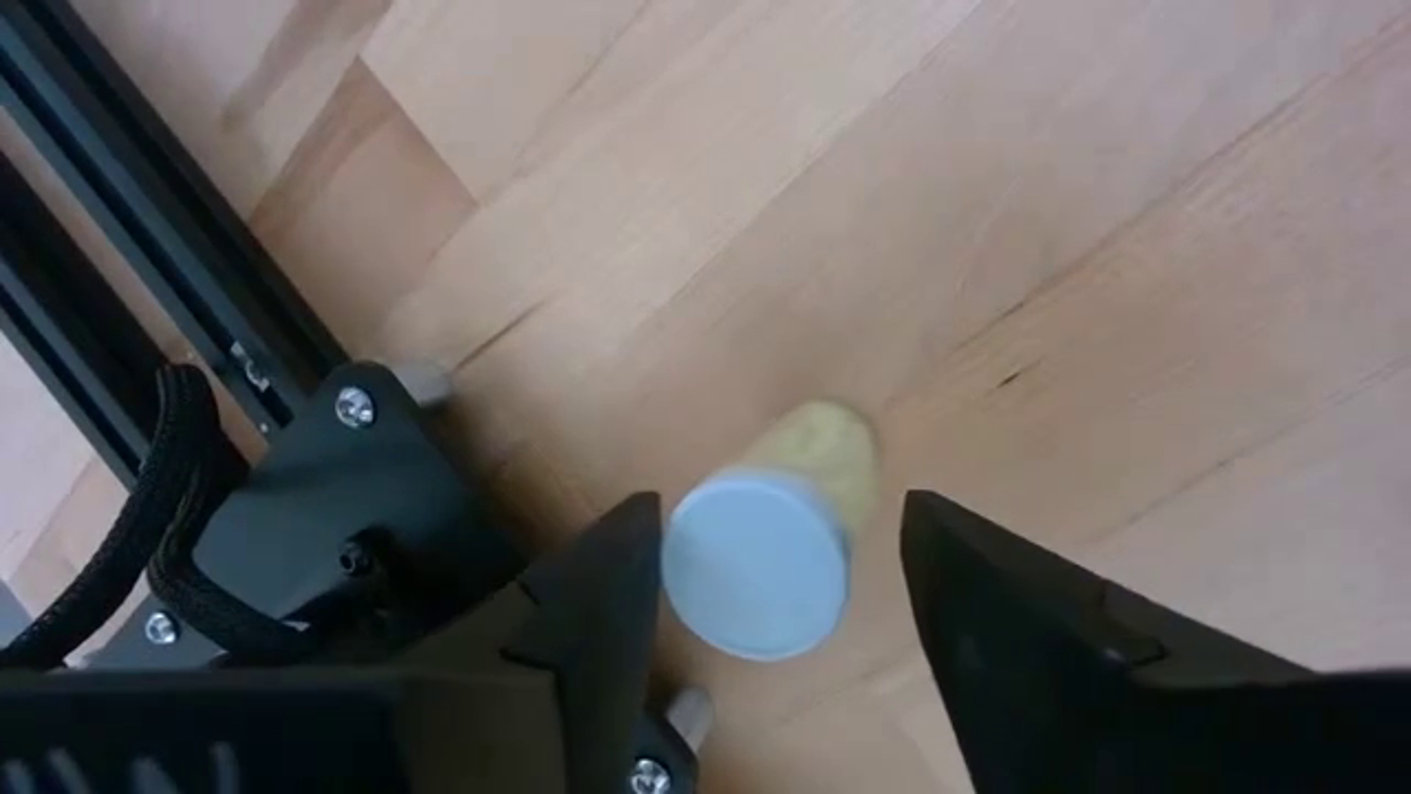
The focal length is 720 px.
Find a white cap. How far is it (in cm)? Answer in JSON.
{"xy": [757, 539], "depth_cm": 9.2}
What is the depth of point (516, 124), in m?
0.16
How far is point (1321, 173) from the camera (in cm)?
11.6
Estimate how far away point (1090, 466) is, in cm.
13.8
